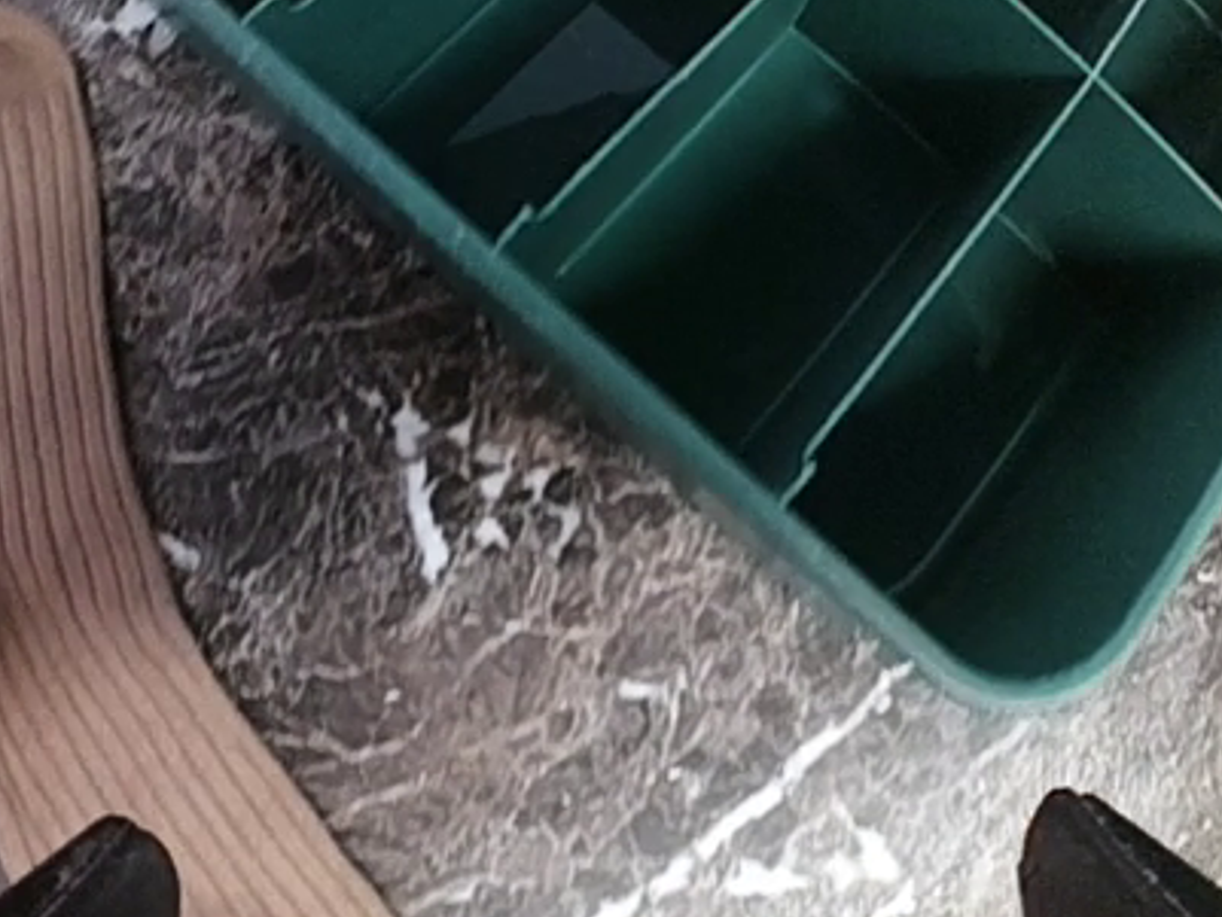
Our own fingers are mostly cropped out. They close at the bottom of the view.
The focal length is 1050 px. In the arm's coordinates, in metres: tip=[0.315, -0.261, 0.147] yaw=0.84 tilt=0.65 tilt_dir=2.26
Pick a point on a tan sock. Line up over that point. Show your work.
Tan sock: at (10, 610)
Spot straight below the gripper: (530, 706)
Gap right in the image ≈ -0.120 m
Gap up in the image ≈ 0.017 m
Image right, in the arm's axes = (cos(yaw), sin(yaw)) = (cos(0.84), sin(0.84)) = (0.667, 0.745)
Image up, in the arm's axes = (-sin(yaw), cos(yaw)) = (-0.745, 0.667)
Move = gap right × image right + gap up × image up = -0.120 × (0.667, 0.745) + 0.017 × (-0.745, 0.667) = (-0.093, -0.078) m
Goal = tip + move = (0.315, -0.261) + (-0.093, -0.078) = (0.222, -0.339) m
Length of the move = √((-0.093)² + (-0.078)²) = 0.121 m
Lined up to begin with (within 0.02 m)? 0.121 ≥ 0.02, so no
